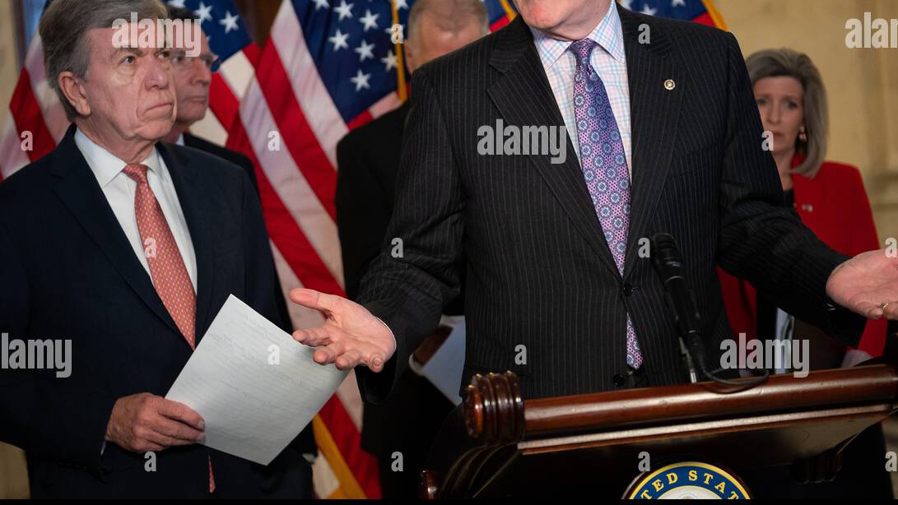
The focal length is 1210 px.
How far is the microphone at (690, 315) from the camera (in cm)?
175.6
